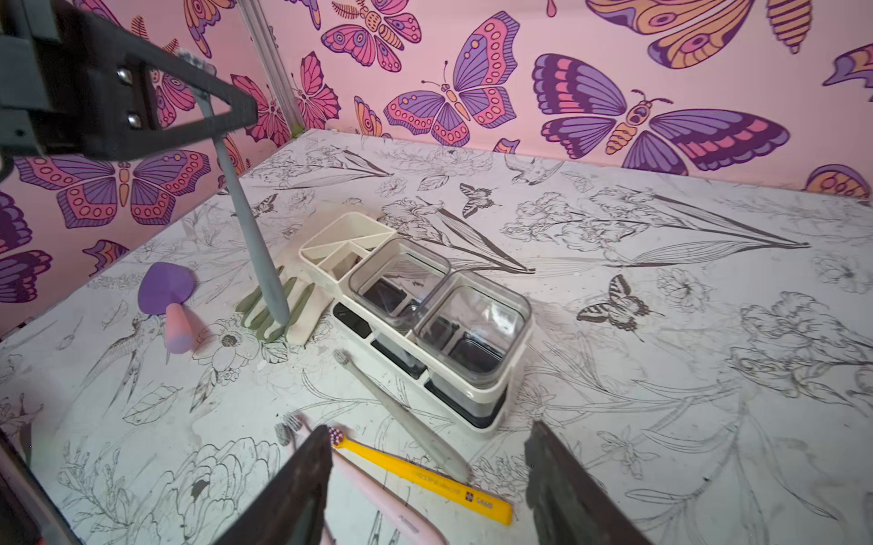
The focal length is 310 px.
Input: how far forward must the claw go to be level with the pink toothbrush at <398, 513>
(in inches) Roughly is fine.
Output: 3
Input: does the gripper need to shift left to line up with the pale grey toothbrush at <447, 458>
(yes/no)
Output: No.
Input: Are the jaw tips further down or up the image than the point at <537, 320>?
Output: Down.
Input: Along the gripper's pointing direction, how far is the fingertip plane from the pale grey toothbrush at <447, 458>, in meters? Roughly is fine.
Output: 0.11
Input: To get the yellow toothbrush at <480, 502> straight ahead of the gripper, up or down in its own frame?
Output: down
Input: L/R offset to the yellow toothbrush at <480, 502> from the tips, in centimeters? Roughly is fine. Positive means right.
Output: 4
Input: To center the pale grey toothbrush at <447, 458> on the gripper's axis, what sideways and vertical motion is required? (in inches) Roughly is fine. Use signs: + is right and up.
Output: [1, -7]
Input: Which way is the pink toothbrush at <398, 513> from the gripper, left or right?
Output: left
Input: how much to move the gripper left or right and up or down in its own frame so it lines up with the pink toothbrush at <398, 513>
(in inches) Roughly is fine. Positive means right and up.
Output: [-1, -8]
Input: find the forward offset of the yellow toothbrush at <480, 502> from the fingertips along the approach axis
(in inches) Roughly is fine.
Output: 3
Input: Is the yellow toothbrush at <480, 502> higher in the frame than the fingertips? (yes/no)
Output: No.
